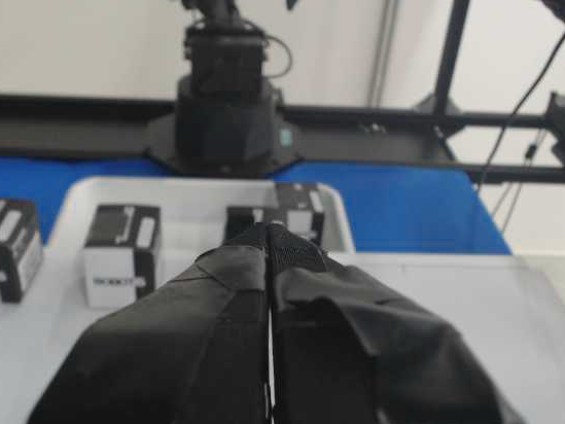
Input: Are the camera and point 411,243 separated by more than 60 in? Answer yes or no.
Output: no
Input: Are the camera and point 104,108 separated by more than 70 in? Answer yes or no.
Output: no
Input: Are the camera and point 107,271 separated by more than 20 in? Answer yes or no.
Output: no
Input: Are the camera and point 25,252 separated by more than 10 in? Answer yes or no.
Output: yes
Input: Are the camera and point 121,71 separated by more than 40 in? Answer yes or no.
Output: yes
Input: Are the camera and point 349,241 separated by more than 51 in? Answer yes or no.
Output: no
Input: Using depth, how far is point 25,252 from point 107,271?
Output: Estimated: 2.6 in.
